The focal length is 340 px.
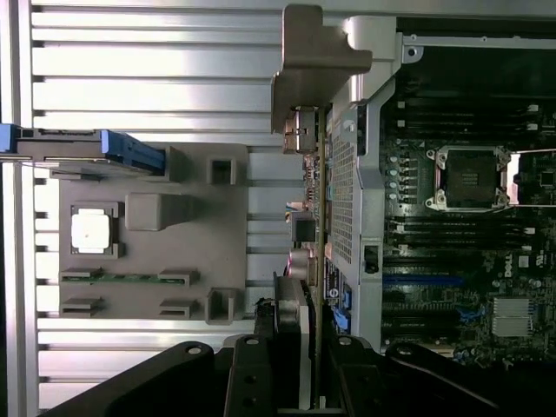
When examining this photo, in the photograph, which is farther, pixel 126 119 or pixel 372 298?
pixel 126 119

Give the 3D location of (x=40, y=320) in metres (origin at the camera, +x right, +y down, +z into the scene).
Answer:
(-0.285, 0.130, 0.407)

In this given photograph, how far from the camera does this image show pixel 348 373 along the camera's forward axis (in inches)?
3.47

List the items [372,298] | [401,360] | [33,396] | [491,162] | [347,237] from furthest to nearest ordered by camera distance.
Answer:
[33,396]
[491,162]
[347,237]
[372,298]
[401,360]

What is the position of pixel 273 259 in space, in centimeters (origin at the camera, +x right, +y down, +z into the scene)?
(-0.5, 5.6, 40.8)

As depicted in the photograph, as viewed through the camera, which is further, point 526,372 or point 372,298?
point 526,372

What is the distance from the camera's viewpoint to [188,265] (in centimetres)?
40.1

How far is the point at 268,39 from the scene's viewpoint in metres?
0.398

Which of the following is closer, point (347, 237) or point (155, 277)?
point (347, 237)

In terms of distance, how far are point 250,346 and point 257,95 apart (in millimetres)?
347

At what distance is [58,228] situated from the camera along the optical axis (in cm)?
40.3

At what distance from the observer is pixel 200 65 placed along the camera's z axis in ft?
1.308

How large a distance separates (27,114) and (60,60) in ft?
0.244

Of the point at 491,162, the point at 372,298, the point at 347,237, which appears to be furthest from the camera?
the point at 491,162

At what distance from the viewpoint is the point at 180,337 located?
408 mm

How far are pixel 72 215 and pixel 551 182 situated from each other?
0.547 metres

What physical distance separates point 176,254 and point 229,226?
2.78 inches

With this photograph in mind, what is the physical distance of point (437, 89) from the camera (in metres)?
0.358

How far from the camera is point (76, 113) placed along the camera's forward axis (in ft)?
1.313

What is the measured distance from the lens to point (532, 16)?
396 mm

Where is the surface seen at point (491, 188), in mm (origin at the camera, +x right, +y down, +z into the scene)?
(244, -27, 386)

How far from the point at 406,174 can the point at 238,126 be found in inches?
7.88

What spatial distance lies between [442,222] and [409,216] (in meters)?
0.039
